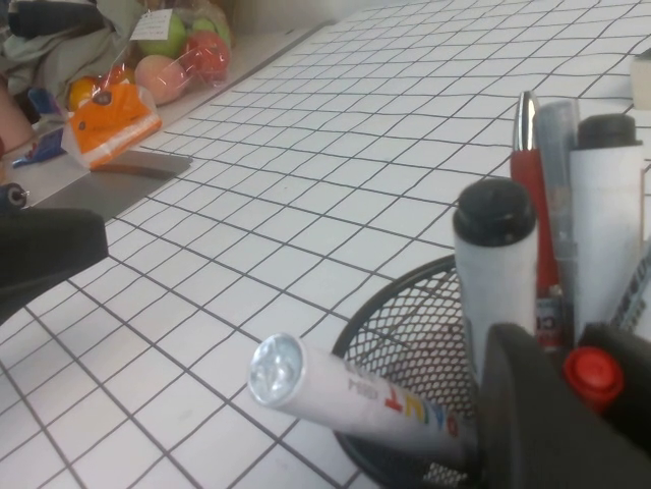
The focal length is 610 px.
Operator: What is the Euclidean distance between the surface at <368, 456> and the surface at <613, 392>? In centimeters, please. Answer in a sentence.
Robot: From the surface at <368, 456> to the surface at <613, 392> it is 6.1 cm.
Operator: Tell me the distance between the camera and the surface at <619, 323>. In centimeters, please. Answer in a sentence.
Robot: The surface at <619, 323> is at a depth of 13.4 cm.
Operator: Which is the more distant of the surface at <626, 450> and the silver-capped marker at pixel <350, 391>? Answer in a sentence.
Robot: For the surface at <626, 450> versus the silver-capped marker at pixel <350, 391>, the deeper object is the silver-capped marker at pixel <350, 391>.
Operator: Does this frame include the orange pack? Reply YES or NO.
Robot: YES
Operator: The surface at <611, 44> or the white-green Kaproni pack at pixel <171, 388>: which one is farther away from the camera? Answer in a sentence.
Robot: There isn't a white-green Kaproni pack in this view.
